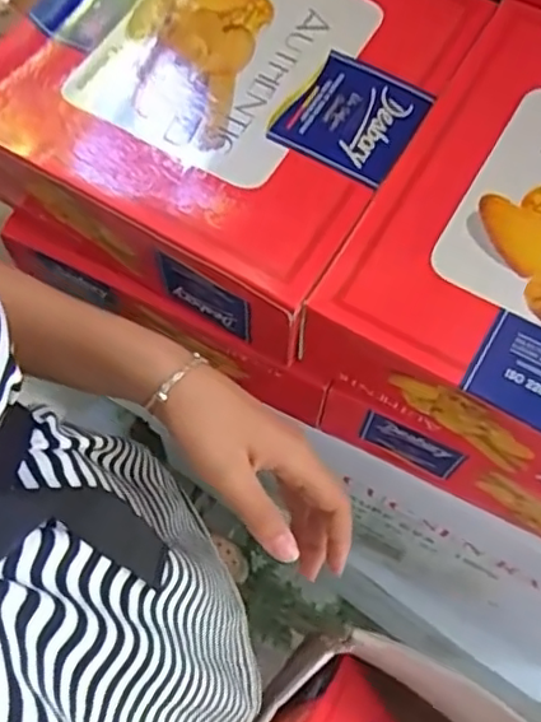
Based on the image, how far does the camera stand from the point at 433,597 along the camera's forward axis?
0.99 meters

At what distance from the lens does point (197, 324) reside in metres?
0.50

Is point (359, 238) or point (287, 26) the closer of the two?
point (359, 238)

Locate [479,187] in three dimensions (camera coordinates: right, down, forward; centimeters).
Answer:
(12.3, -10.2, 43.3)

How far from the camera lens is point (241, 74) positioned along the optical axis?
0.47m

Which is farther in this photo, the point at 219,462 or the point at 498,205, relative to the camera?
the point at 498,205

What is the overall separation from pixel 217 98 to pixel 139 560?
29.3 centimetres

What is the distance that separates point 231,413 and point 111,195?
15.4 centimetres

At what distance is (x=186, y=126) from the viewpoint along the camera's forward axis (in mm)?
453

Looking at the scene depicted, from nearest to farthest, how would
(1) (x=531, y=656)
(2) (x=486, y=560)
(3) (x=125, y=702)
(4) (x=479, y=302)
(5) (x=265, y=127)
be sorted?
(3) (x=125, y=702)
(4) (x=479, y=302)
(5) (x=265, y=127)
(2) (x=486, y=560)
(1) (x=531, y=656)

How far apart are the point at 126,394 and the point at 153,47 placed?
236mm

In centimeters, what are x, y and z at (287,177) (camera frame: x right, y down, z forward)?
(1.0, -11.1, 44.0)

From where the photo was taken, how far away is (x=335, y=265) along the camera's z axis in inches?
16.34

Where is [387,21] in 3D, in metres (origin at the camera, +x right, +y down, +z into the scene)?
(0.078, -0.227, 0.495)

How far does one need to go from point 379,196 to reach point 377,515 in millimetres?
317

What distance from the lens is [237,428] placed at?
376 mm

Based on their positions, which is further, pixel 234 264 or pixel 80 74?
pixel 80 74

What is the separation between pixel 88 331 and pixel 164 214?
86 mm

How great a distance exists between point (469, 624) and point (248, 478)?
732 millimetres

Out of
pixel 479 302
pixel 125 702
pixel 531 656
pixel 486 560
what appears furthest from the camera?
pixel 531 656

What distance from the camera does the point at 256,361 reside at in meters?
0.51

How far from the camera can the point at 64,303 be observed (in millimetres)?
396

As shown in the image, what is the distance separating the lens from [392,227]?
1.400ft
